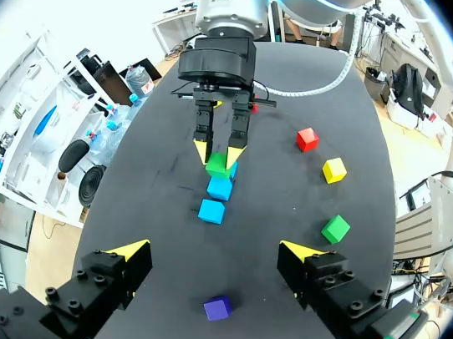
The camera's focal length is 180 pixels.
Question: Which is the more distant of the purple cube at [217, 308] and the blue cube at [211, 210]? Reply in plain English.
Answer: Of the two, the purple cube at [217, 308] and the blue cube at [211, 210], the farther is the blue cube.

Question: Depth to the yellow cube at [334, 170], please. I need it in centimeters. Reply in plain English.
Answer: From where the picture was taken, the yellow cube at [334, 170] is about 24 centimeters away.

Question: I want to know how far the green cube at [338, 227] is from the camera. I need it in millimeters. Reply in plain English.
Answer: In camera coordinates, the green cube at [338, 227] has a depth of 201 millimeters.

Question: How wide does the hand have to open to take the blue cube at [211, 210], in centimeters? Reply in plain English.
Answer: In reality, the blue cube at [211, 210] is 4 centimeters wide.

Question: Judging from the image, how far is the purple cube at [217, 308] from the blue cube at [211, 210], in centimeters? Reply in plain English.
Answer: The Euclidean distance from the purple cube at [217, 308] to the blue cube at [211, 210] measures 15 centimeters.

